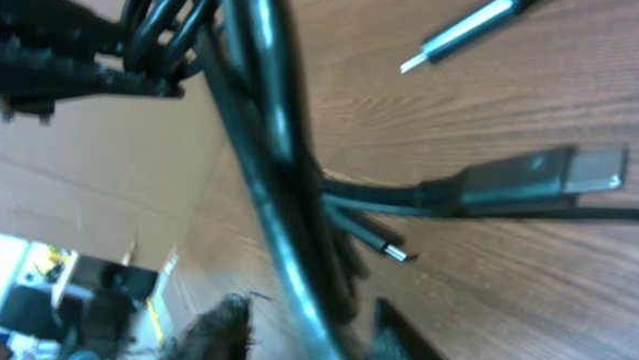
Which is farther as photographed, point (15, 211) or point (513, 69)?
point (15, 211)

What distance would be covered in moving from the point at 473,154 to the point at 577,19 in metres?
0.157

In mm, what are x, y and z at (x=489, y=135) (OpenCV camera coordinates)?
(174, -45, 365)

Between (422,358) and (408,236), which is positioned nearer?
(422,358)

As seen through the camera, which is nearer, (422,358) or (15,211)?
(422,358)

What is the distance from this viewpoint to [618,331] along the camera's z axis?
0.786ft

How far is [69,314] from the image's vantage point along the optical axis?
3.210 m

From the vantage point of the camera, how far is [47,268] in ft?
10.518

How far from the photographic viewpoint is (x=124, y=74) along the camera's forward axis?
104mm

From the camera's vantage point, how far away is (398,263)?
393 mm

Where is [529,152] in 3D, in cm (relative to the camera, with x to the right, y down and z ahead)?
(19.5, -2.6, 33.0)

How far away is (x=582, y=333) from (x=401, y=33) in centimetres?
44.2

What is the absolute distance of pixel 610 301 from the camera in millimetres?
248

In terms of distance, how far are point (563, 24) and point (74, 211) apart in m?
0.930

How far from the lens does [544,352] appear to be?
0.870 ft

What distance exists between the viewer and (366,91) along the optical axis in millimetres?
552

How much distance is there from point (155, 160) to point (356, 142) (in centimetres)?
57.1
